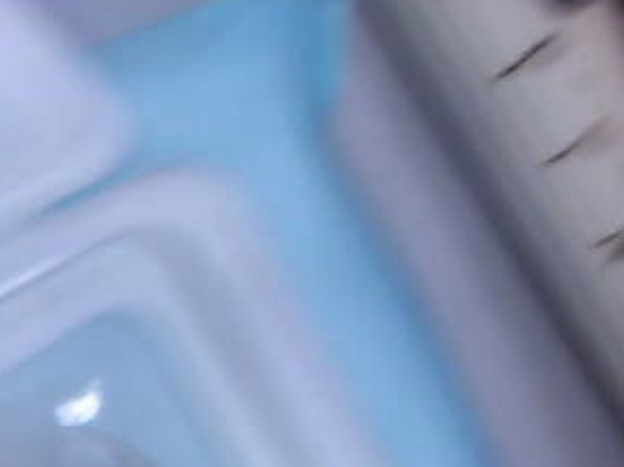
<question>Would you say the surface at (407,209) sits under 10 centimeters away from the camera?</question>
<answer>No</answer>
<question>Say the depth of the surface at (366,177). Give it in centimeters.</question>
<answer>Approximately 24.2 centimeters</answer>
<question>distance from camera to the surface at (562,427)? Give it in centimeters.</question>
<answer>Approximately 27.2 centimeters</answer>
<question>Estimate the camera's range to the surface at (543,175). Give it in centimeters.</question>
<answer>Approximately 23.7 centimeters</answer>
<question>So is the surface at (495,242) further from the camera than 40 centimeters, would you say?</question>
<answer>No</answer>
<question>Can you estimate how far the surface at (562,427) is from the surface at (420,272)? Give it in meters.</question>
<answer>Approximately 0.063 meters</answer>
